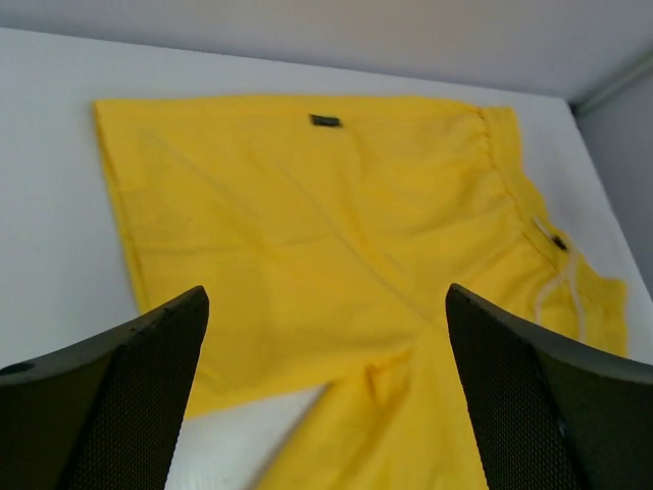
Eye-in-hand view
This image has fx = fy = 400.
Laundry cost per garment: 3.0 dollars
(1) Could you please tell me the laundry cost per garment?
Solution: The laundry cost is 3.0 dollars per garment.
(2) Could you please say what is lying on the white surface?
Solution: A yellow piece of clothing is lying on the white surface.
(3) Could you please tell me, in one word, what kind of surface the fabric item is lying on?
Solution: Table
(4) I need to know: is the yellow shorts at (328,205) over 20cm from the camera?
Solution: yes
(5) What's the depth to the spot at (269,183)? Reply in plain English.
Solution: Looking through the camera, the spot at (269,183) is about 40.9cm away.
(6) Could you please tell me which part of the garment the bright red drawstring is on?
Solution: The drawstring is not bright red; it is a pale, whitish cord near the garment's edge on the right.
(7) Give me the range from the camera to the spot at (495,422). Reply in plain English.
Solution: Along the camera's viewing axis, the spot at (495,422) is 10.8cm out.
